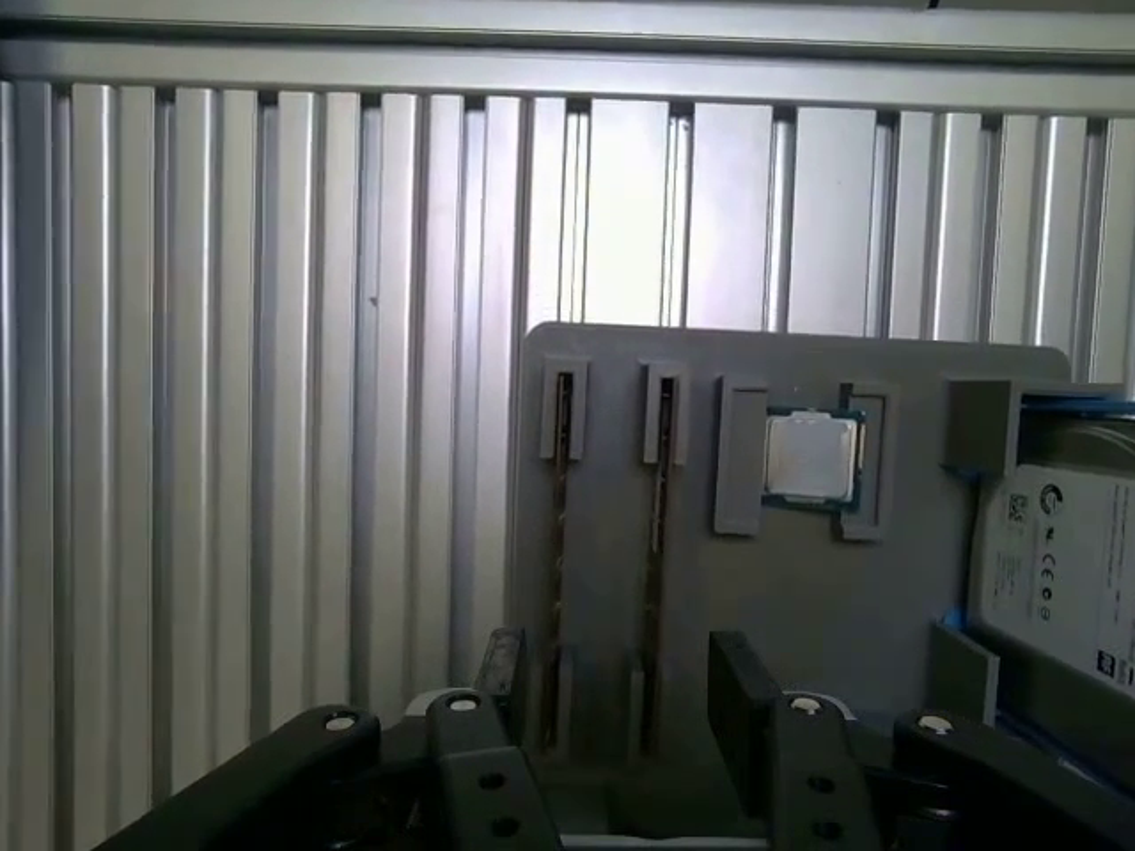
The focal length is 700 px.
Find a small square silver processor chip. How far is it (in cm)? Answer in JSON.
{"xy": [809, 444], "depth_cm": 25.5}
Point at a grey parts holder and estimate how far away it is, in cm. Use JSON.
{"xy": [648, 539], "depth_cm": 26.7}
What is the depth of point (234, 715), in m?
0.279
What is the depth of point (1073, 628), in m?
0.208
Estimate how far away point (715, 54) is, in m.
0.267
